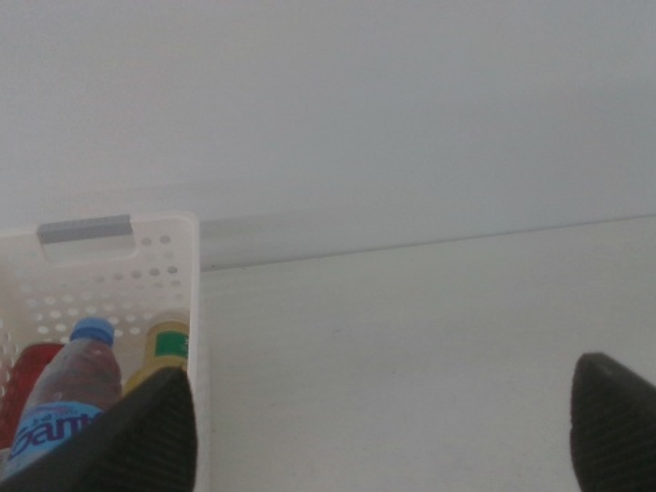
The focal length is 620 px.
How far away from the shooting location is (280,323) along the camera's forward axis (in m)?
0.63

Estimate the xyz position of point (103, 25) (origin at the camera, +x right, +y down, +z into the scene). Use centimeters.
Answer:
(-17.8, -17.6, 50.6)

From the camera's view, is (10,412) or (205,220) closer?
(10,412)

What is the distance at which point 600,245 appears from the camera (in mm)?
701

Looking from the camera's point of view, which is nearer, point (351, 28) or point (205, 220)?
point (351, 28)

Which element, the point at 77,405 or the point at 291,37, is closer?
the point at 77,405

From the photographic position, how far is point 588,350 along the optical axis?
581 mm

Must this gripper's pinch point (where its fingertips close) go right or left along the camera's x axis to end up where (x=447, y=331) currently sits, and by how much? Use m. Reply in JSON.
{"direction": "right", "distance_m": 0.107}

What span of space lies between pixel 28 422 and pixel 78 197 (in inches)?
10.42

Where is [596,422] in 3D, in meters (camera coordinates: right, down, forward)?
(0.047, 0.031, 0.105)

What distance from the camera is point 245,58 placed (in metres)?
0.54

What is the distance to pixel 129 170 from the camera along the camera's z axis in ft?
1.97

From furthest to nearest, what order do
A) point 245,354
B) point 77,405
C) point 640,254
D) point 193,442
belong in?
point 640,254 → point 245,354 → point 77,405 → point 193,442

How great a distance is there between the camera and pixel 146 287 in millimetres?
542

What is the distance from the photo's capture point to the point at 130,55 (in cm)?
52.5

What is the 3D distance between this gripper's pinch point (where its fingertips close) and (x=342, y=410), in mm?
439

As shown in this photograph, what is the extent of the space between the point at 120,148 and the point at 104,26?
0.12m

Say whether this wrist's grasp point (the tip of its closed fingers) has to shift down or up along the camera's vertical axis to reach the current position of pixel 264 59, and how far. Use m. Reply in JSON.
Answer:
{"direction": "up", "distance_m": 0.193}

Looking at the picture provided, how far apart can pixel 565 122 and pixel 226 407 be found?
44.2 cm

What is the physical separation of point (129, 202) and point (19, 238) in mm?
141

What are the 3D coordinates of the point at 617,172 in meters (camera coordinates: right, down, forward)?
(0.330, -0.084, 0.693)

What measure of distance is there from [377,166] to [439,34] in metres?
0.15

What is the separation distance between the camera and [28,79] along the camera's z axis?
52.9 centimetres

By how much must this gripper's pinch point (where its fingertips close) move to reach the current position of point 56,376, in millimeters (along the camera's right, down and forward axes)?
(-202, 61, 332)

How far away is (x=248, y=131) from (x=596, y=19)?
0.34 metres

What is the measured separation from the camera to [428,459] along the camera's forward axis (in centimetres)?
50.0

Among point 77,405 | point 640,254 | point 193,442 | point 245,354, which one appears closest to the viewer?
point 193,442
